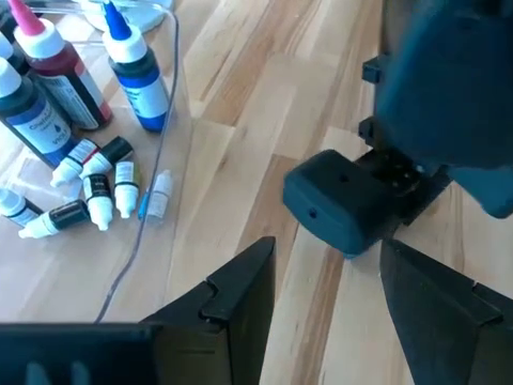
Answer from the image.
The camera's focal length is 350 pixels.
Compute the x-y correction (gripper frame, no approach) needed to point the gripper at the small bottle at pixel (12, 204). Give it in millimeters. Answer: 229 mm to the left, 39 mm down
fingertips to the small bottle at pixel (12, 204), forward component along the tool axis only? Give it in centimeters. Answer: 14.2 cm
